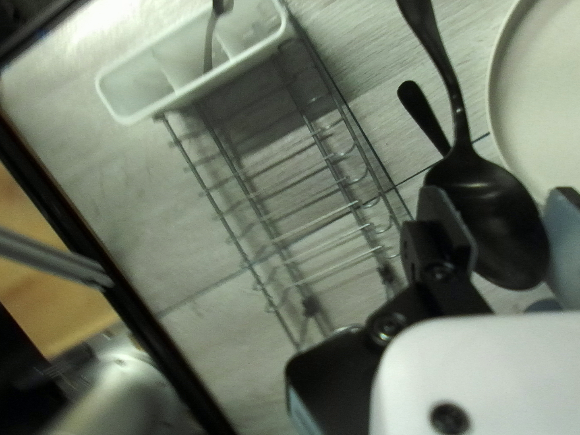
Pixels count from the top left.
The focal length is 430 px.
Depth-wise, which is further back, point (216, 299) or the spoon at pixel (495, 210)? point (216, 299)
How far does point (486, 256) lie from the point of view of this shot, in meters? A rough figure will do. 0.14
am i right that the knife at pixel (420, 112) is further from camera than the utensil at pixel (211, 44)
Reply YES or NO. YES
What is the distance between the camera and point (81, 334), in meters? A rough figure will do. 0.53
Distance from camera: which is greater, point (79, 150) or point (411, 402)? point (79, 150)
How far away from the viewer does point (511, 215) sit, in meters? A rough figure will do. 0.15
